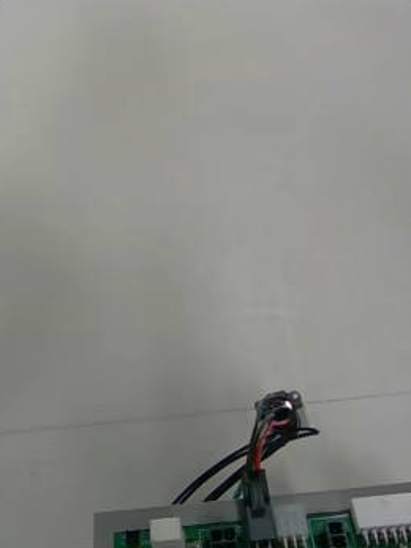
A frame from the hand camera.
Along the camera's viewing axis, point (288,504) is 313 mm out.
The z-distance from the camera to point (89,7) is 1015 mm.
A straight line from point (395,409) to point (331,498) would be 202 mm long.
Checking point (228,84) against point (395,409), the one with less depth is point (395,409).
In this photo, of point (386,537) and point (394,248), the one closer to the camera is point (386,537).
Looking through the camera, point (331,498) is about 317 mm away.
